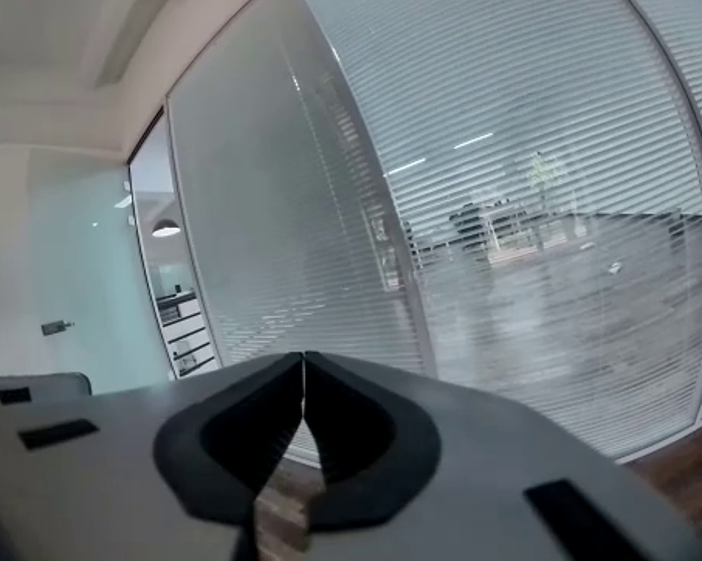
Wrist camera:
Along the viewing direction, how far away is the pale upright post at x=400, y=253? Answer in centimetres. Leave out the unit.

72.2

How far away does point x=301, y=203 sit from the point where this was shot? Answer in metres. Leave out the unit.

0.826

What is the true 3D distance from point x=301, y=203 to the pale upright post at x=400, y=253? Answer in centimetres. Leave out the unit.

40.5

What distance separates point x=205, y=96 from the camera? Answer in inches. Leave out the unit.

34.1

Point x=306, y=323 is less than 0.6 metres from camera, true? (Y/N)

N

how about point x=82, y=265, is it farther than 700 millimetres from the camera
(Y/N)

Y

